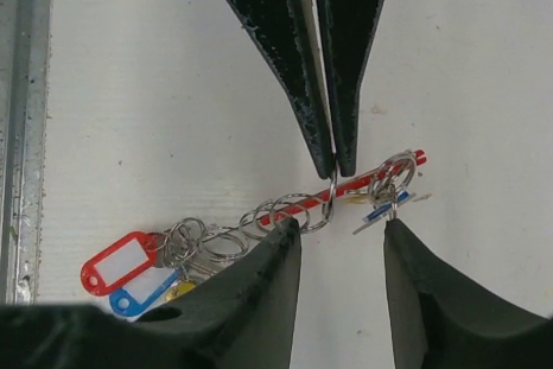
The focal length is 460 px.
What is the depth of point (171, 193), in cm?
27.6
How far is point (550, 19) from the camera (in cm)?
36.8
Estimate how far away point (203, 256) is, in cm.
27.5
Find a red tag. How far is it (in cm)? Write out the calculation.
Location: (133, 254)
Edges: (112, 245), (133, 277)
Span in pixels = sqrt((133 - 112)**2 + (277 - 245)**2) = 38 px
True span ~ 2.2 cm
Depth = focal length * true span / span in pixels = 460 * 2.2 / 38 = 26.6 cm
